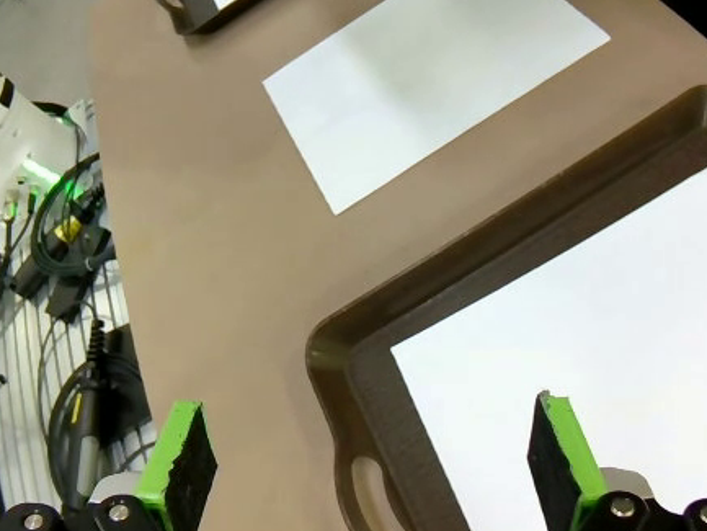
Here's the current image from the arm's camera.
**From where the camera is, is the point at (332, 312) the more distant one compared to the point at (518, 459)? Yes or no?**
Yes

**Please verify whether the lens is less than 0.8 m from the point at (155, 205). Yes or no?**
Yes

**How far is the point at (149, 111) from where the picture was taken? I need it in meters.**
Roughly 0.68 m.

